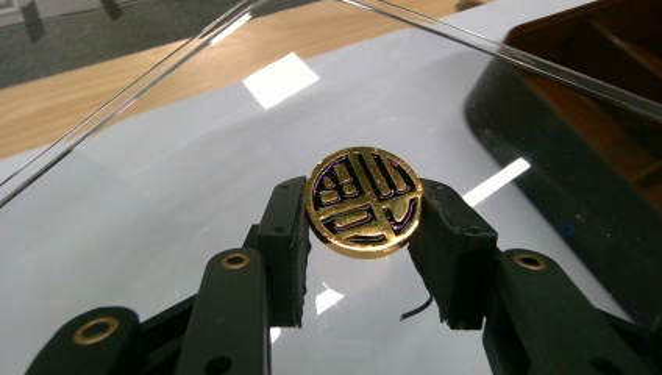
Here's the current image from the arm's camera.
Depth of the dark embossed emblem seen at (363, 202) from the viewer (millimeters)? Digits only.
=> 92
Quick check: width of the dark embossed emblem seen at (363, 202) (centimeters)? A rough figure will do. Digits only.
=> 3
